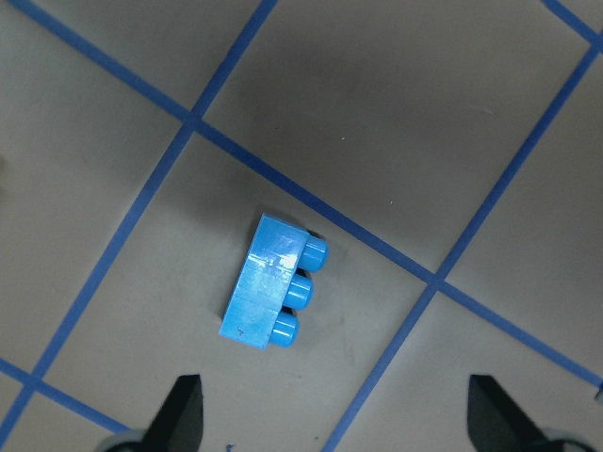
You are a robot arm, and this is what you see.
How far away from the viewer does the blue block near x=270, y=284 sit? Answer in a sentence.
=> The blue block near x=270, y=284 appears at a camera distance of 0.321 metres.
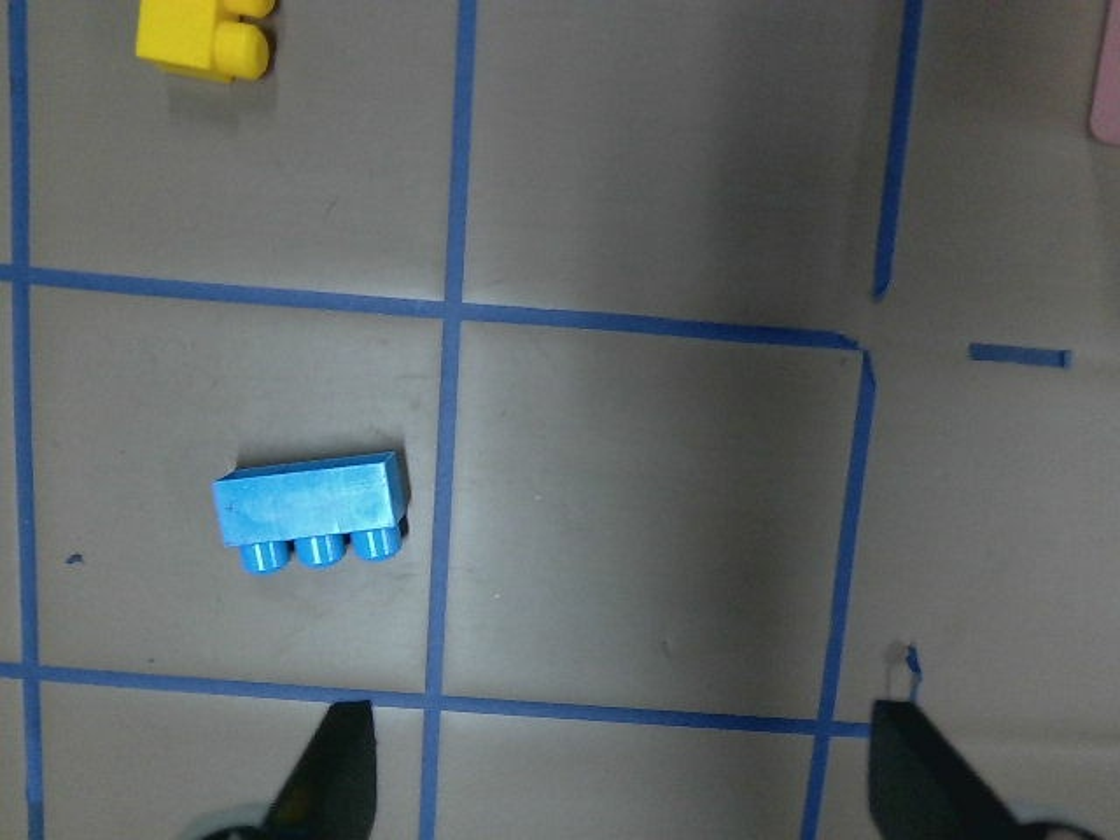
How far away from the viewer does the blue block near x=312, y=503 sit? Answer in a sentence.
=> The blue block near x=312, y=503 appears at a camera distance of 0.442 metres.
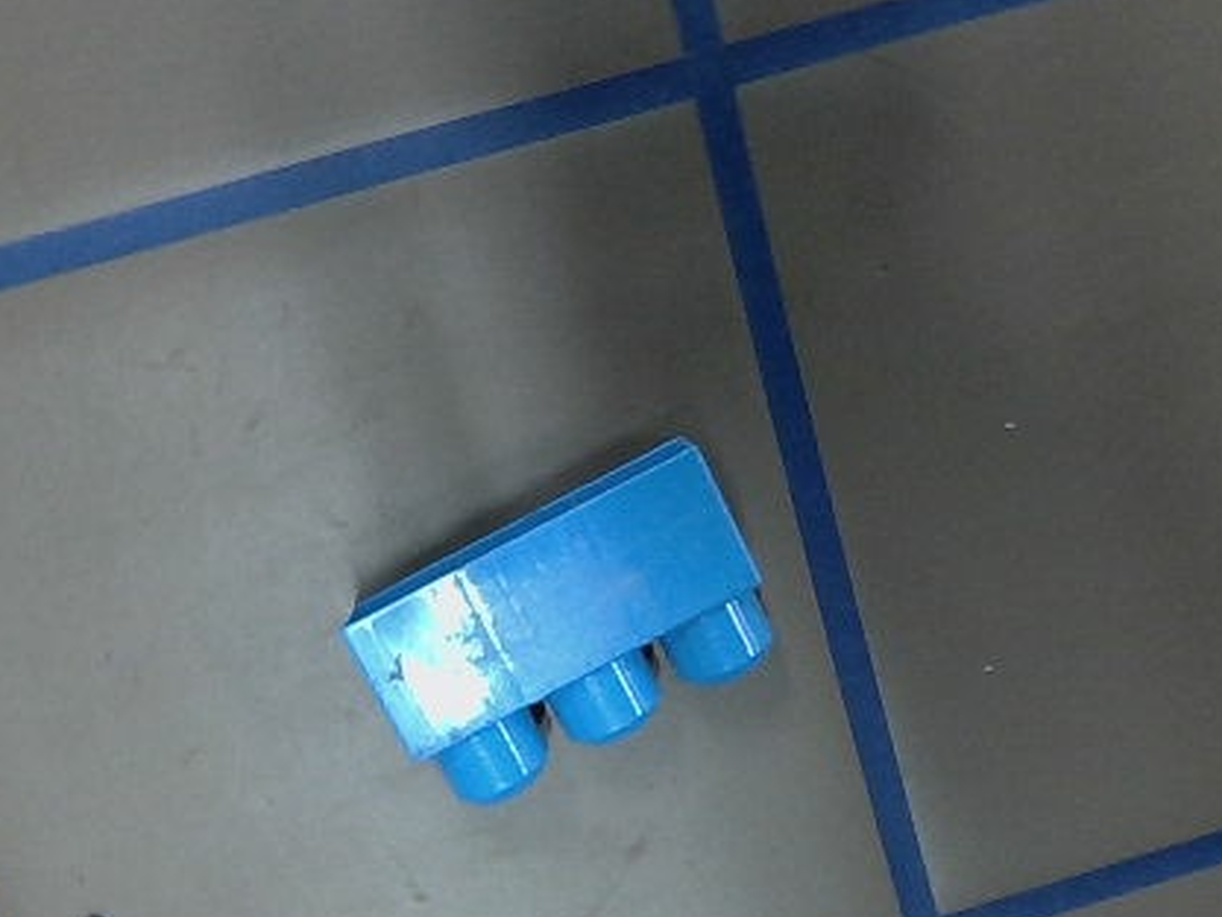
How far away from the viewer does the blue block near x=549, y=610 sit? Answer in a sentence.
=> The blue block near x=549, y=610 appears at a camera distance of 0.324 metres.
